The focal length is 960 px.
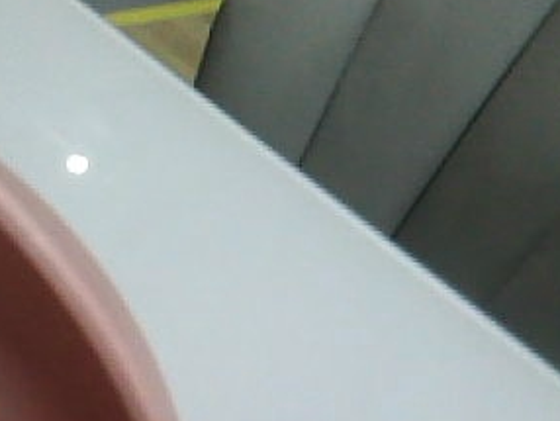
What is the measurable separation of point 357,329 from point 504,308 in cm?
33.5

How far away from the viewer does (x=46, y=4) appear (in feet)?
2.494

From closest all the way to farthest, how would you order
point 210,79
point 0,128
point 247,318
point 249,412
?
point 249,412, point 247,318, point 0,128, point 210,79

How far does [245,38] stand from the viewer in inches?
35.21

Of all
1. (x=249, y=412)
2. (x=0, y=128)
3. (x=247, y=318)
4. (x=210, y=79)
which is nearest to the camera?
(x=249, y=412)

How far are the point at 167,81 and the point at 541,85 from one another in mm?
351

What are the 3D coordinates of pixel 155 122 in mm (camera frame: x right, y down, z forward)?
(-89, -63, 688)

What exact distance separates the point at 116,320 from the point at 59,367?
0.106ft

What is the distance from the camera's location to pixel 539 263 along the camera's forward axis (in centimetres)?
86.5

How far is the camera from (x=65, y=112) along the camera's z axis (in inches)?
25.69

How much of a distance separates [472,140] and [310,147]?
152 millimetres

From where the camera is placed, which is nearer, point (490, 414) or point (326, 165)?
point (490, 414)

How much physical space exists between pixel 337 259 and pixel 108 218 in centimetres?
15.5

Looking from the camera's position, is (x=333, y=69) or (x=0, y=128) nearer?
(x=0, y=128)

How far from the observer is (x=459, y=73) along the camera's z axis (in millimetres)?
923

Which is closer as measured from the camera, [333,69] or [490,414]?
[490,414]

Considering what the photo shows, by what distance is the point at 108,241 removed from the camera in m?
0.560

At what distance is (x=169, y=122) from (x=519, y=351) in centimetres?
28.4

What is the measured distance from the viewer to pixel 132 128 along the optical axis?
0.669 m

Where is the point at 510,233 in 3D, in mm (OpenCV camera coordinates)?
(204, 22, 894)

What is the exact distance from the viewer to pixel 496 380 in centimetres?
59.7

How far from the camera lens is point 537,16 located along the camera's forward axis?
0.905m

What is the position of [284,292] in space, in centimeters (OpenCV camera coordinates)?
(0.3, 5.0, 58.8)
